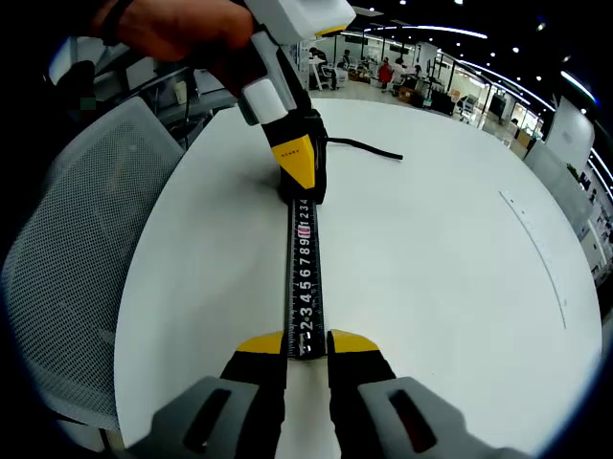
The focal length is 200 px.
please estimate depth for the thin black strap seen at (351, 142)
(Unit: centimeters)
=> around 29.5 centimeters
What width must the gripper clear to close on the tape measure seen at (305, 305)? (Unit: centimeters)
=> around 2.4 centimeters
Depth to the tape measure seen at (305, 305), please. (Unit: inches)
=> around 5.1 inches
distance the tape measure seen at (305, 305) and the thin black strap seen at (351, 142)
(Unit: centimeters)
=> around 26.6 centimeters
